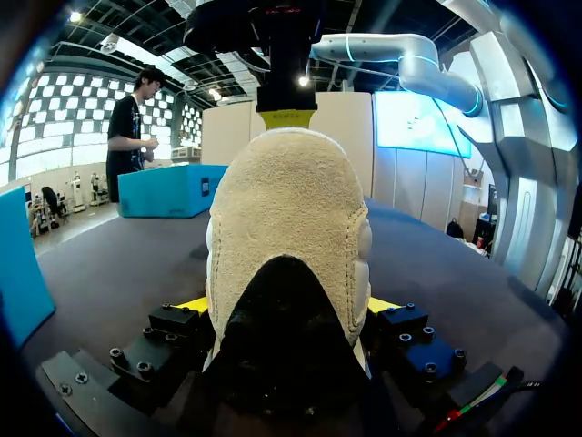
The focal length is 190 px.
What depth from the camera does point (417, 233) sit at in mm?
358

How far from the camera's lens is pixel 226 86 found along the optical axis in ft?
17.569

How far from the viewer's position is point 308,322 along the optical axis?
0.064m

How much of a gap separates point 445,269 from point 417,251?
0.219ft

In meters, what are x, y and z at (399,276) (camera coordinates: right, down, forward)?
(0.136, 0.066, 0.203)

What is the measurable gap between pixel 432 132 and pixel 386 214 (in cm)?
160.7

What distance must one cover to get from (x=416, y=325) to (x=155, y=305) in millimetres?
208

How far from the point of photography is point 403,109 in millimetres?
1475

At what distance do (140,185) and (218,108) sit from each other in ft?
8.290

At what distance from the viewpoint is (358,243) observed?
8.4 cm

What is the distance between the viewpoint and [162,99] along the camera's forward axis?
4852 millimetres

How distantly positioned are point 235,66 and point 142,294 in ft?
19.747

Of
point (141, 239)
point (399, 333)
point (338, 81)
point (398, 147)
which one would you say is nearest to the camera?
point (399, 333)

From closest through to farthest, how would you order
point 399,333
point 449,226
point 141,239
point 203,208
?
1. point 399,333
2. point 141,239
3. point 203,208
4. point 449,226

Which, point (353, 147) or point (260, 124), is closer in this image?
point (353, 147)

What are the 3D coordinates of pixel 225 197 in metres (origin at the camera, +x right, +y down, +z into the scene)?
(-0.029, -0.012, 0.085)

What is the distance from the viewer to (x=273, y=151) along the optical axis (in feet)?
0.272

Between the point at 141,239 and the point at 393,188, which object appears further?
the point at 393,188

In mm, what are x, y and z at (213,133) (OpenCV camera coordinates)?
(-1117, -1307, 2439)

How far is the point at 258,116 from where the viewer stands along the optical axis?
227.7 centimetres

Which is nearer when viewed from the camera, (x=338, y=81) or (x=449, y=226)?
(x=449, y=226)

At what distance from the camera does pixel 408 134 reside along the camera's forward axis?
4.973 ft

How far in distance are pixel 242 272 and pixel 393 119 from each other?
216.2 centimetres
